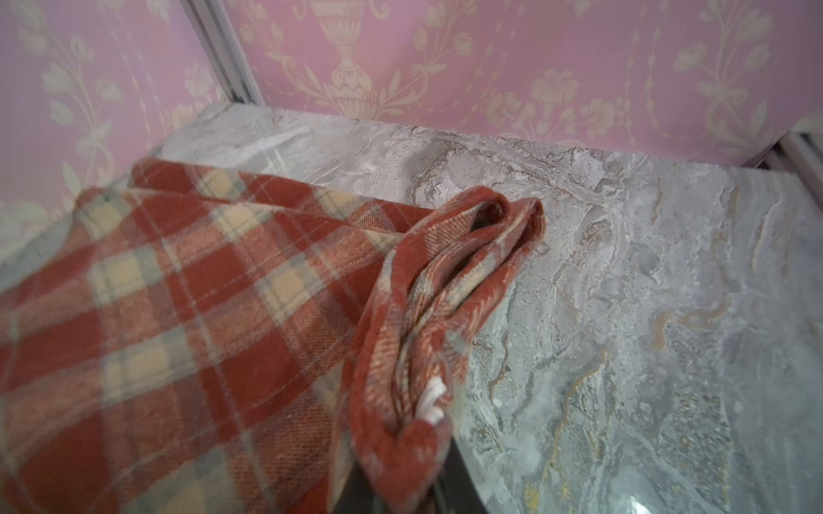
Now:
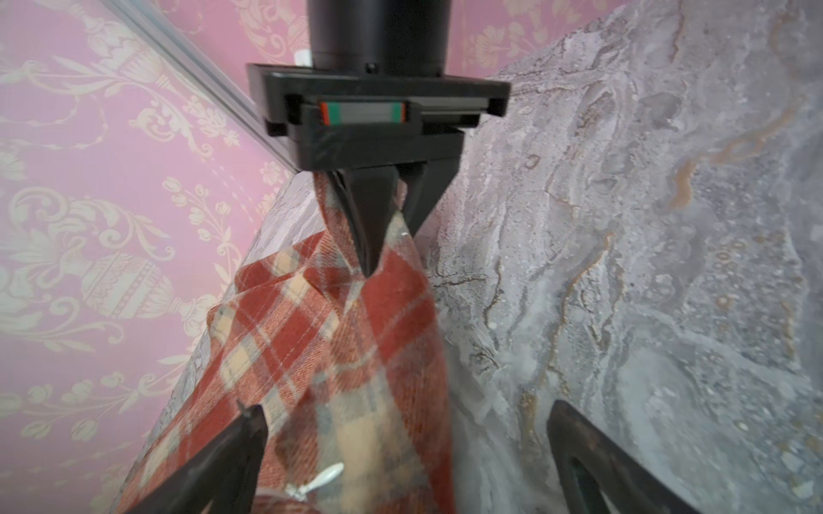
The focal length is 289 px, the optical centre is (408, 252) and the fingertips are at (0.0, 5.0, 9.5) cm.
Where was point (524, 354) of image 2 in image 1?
[529, 444]
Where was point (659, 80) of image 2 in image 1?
[644, 233]
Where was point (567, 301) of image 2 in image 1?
[569, 401]
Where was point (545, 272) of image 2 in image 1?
[551, 365]
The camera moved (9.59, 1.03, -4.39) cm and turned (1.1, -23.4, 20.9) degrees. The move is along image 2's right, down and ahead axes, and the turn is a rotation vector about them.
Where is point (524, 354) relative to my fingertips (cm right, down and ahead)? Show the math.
Same point in image 1: (529, 444)
Lens distortion: small
Corrected for the turn = (529, 444) rotated by (-1.1, 23.4, -20.9) degrees = (813, 426)
Shift in x = 813 - 524 = 289 px
Pixels from centre = 813 - 408 = 405 px
Depth = (focal length * move right - pixels from centre * move ahead) / shift = (289 * 9.59 - 405 * (-4.39)) / 289 = (2771.51 - (-1777.95)) / 289 = 4549.46 / 289 = 15.7 cm
Right of the camera: about 6.3 cm
Down from the camera: about 5.2 cm
Offset = (right, down, depth) - fingertips = (6.3, 5.2, 15.7) - (0.0, 5.0, 9.5) = (6.3, 0.2, 6.2) cm
Between the fingers? no
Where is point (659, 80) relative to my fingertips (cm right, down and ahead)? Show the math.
Same point in image 1: (644, 233)
Lens distortion: small
Corrected for the turn = (644, 233) rotated by (-1.1, 23.4, -20.9) degrees = (913, 62)
Shift in x = 913 - 659 = 254 px
Pixels from centre = 913 - 408 = 505 px
Depth = (focal length * move right - pixels from centre * move ahead) / shift = (289 * 9.59 - 505 * (-4.39)) / 254 = (2771.51 - (-2216.95)) / 254 = 4988.46 / 254 = 19.6 cm
Right of the camera: about 17.1 cm
Down from the camera: about -11.0 cm
Offset = (right, down, depth) - fingertips = (17.1, -11.0, 19.6) - (0.0, 5.0, 9.5) = (17.1, -16.0, 10.1) cm
Between the fingers? no
